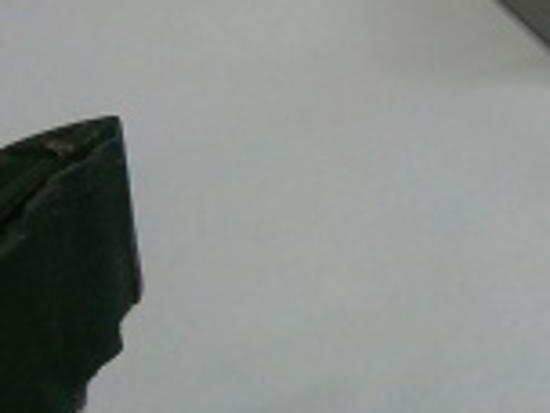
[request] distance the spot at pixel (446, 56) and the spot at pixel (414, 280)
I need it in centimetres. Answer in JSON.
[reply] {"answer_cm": 12.2}
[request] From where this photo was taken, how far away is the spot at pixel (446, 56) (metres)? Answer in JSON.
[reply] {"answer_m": 0.304}
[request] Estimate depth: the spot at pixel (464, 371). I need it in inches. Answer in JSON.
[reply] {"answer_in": 7.6}
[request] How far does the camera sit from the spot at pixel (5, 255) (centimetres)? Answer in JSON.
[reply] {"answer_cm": 7.4}
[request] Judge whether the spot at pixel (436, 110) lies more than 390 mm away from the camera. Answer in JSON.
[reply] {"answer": false}
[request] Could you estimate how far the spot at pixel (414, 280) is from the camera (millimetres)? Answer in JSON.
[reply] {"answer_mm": 217}
